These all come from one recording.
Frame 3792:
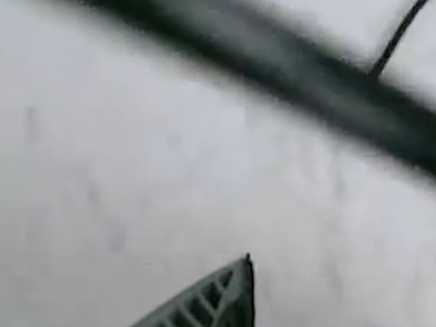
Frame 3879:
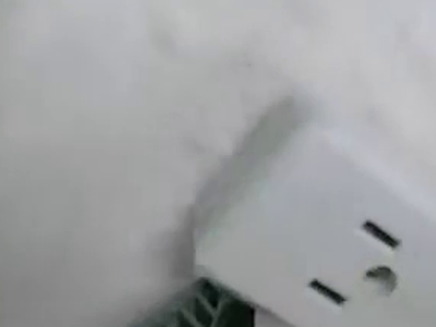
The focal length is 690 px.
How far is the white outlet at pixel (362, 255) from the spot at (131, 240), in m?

0.038 m

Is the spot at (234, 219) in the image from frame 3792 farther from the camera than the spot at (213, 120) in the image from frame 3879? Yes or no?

yes

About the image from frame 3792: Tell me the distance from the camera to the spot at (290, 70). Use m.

0.208 m

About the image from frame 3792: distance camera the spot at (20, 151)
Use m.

0.205 m

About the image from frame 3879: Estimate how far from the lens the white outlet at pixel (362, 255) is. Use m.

0.105 m

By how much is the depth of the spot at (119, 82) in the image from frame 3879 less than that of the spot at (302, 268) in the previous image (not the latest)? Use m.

0.092 m

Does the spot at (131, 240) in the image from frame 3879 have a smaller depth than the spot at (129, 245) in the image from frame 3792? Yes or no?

yes

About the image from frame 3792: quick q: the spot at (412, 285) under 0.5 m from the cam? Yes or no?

yes

